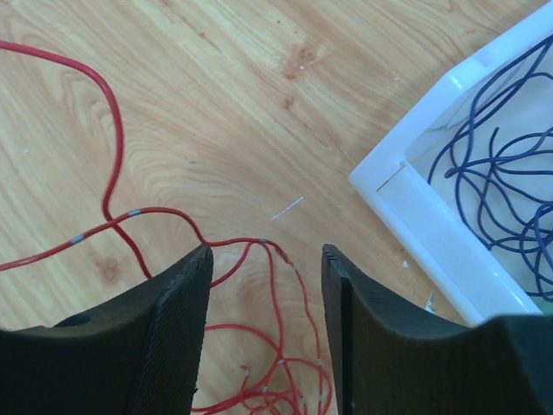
**Question:** Along the viewing direction, how far away is the spot at (246, 164) (centimetres)? Number only.
**Answer:** 21.9

**Question:** the depth at the spot at (103, 17) (centimetres)? Number only.
**Answer:** 25.1

**Question:** The spot at (170, 308) is how far from the camera (centimetres)? Number only.
**Answer:** 9.3

**Question:** So which is further, the spot at (486, 337) or the spot at (367, 135)?
**Answer:** spot at (367, 135)

**Question:** Relative to the camera, is the spot at (143, 378) farther off than the spot at (222, 58)? (Y/N)
**Answer:** N

**Question:** How much distance lies between the spot at (170, 308) and the spot at (246, 164), point to point (centimetres)? Number only.
**Answer:** 13.7

**Question:** Any idea how far the spot at (486, 337) is from the spot at (143, 378) (centimetres)? Number only.
**Answer:** 6.5

